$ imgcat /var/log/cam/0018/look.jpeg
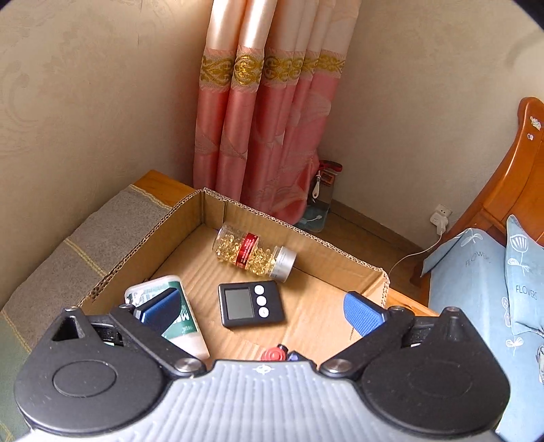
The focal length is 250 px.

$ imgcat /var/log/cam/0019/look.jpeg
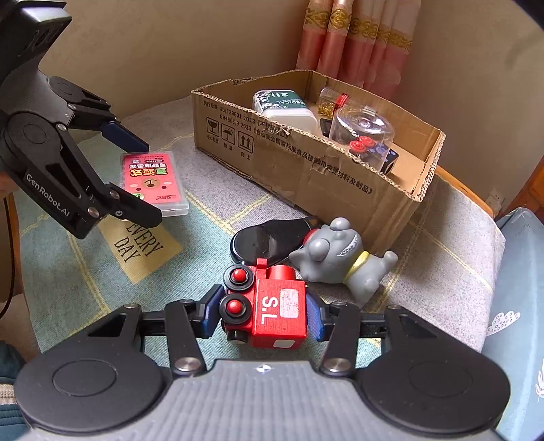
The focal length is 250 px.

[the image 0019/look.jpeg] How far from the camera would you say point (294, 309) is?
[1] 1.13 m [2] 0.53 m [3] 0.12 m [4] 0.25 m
3
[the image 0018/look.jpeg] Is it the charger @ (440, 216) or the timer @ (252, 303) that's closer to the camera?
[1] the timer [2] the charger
1
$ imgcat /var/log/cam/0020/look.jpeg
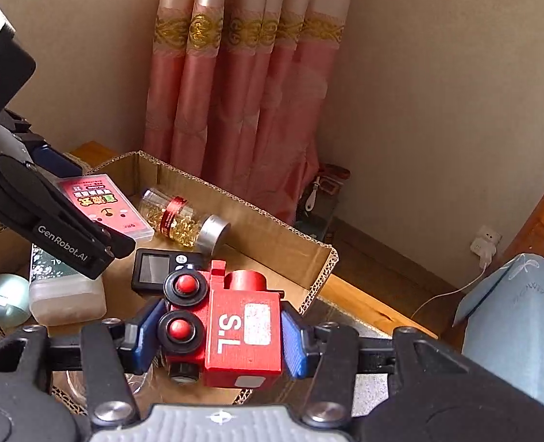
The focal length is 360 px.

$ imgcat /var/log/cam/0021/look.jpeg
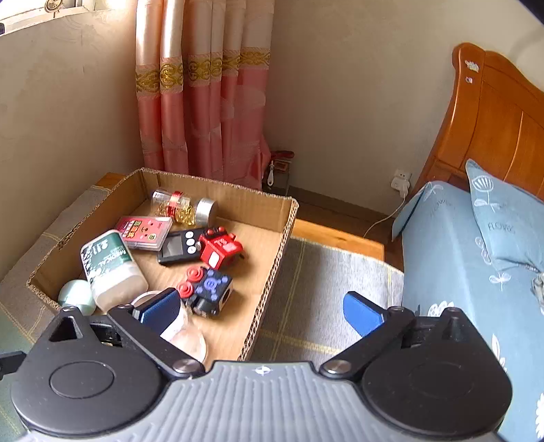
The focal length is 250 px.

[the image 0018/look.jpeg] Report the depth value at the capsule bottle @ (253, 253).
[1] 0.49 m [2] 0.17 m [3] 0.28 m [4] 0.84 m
3
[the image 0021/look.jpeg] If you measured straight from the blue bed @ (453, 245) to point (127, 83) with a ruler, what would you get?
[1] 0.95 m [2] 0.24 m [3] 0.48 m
1
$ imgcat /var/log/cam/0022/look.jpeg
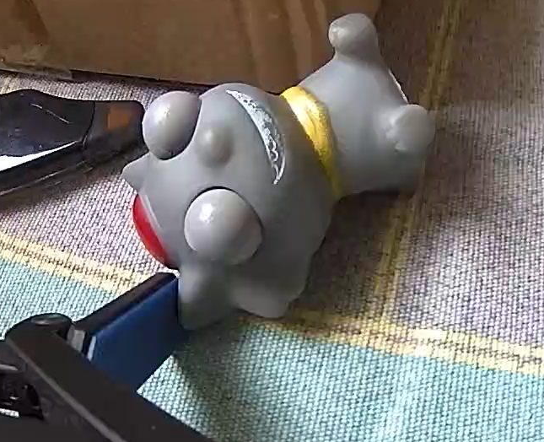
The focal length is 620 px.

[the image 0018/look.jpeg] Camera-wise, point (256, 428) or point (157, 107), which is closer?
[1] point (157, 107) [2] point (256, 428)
2
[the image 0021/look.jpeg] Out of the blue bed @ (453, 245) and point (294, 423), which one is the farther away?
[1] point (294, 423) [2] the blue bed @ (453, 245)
2
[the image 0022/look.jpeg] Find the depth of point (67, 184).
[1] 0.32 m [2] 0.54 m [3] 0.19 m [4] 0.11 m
3
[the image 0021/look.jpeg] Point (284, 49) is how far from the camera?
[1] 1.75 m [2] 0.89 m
2
